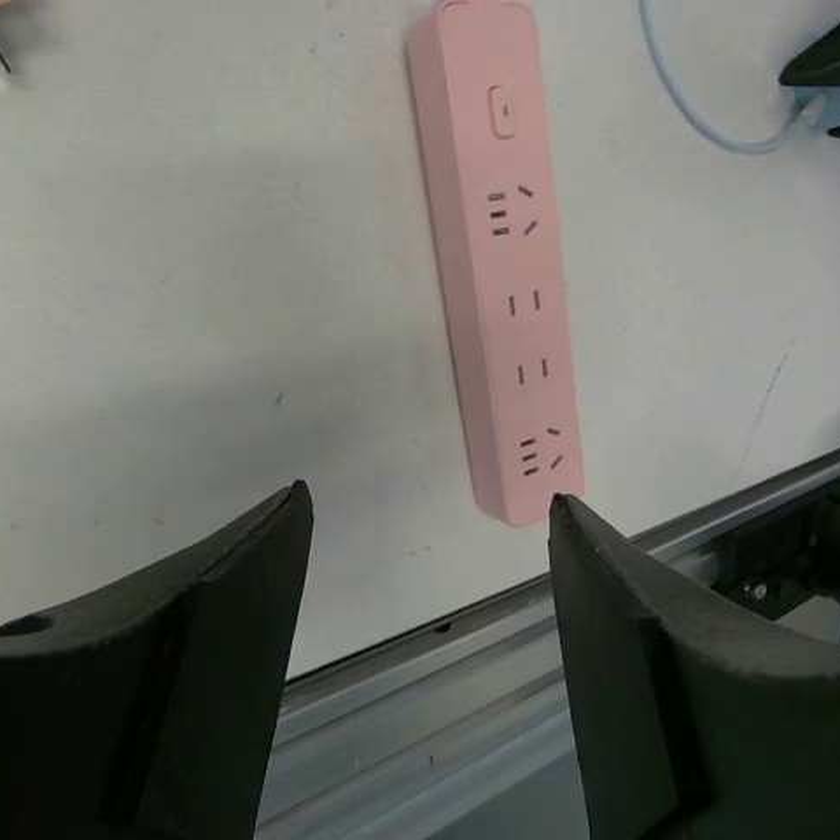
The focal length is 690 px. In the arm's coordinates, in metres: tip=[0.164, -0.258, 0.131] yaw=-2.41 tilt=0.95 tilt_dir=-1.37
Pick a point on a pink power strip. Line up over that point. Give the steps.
Pink power strip: at (476, 51)
Spot straight below the gripper: (249, 441)
Offset right in the picture ≈ 0.074 m
Offset up in the picture ≈ 0.142 m
Picture right, in the arm's axes = (cos(yaw), sin(yaw)) = (cos(-2.41), sin(-2.41)) = (-0.744, -0.668)
Picture up, in the arm's axes = (-sin(yaw), cos(yaw)) = (0.668, -0.744)
Move = offset right * picture right + offset up * picture up = 0.074 * (-0.744, -0.668) + 0.142 * (0.668, -0.744) = (0.040, -0.155) m
Goal = tip + move = (0.164, -0.258) + (0.040, -0.155) = (0.204, -0.413) m
Distance to move = sqrt(0.040^2 + (-0.155)^2) = 0.160 m
Lined up already (within 0.02 m)? 0.160 >= 0.02, so no
